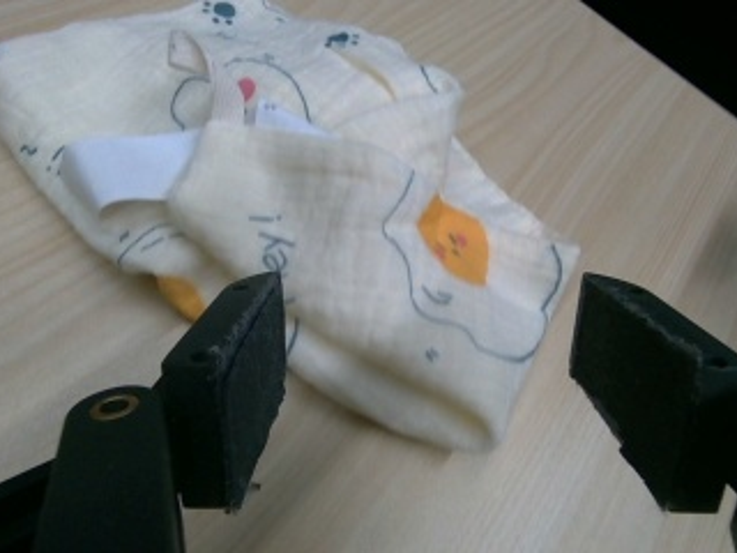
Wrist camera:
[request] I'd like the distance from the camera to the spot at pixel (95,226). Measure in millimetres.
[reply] 163 millimetres.
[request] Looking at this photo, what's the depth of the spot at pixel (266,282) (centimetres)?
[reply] 9.6 centimetres.
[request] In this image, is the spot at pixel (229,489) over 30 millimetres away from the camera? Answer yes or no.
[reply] Yes.
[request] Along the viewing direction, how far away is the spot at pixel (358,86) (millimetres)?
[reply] 186 millimetres.
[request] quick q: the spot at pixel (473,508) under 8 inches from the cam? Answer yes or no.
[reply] Yes.
